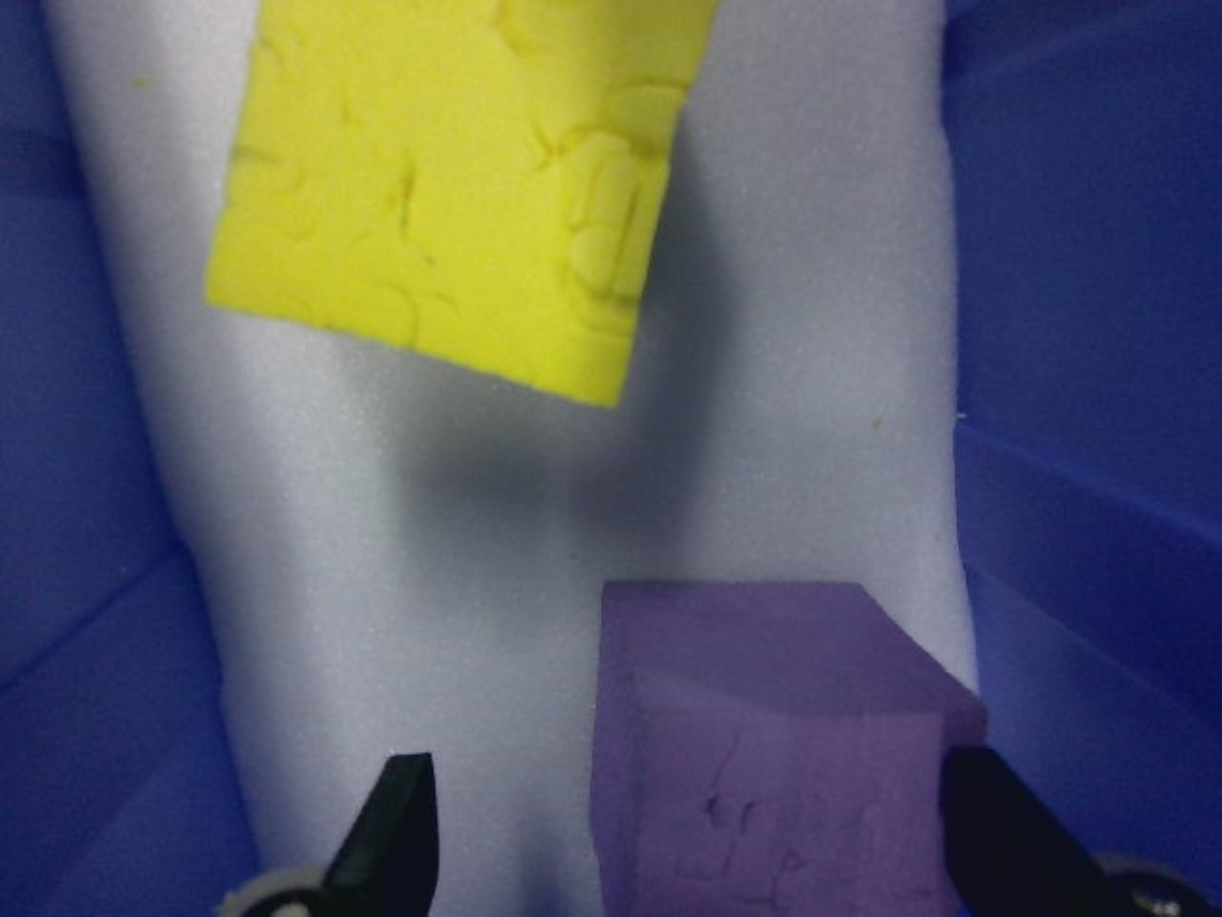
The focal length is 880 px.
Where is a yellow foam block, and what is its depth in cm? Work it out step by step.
Pixel: (451, 167)
Endpoints: (245, 101), (660, 203)
Span in pixels = √((660 − 245)² + (203 − 101)²) = 427 px
True span ≈ 5.6 cm
Distance from the camera = focal length × true span / span in pixels = 880 × 5.6 / 427 = 11.5 cm
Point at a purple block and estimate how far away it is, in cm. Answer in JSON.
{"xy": [774, 725], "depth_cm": 14.2}
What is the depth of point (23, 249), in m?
0.152
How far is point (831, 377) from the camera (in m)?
0.193
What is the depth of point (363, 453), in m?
0.187
